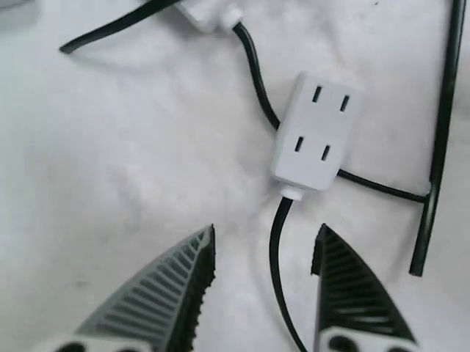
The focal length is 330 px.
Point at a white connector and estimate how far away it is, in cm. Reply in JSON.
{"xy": [312, 148], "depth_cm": 14.5}
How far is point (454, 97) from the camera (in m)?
0.144
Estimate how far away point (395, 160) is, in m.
0.153
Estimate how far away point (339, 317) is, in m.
0.086
